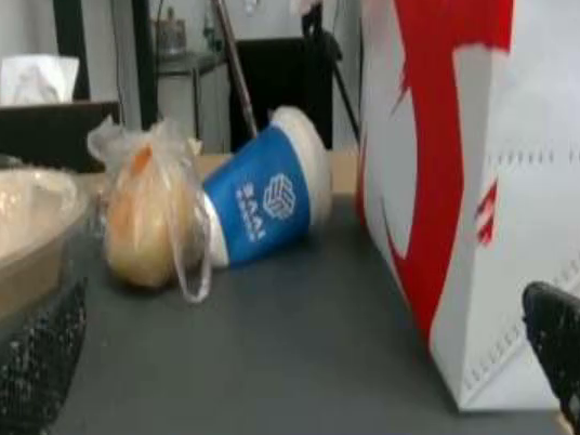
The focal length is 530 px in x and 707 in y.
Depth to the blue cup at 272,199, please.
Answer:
446 mm.
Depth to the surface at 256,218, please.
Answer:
443 mm.
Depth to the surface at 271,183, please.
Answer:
447 mm.
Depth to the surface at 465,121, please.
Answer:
246 mm.
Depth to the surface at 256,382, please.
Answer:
286 mm.
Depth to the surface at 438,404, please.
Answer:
262 mm.
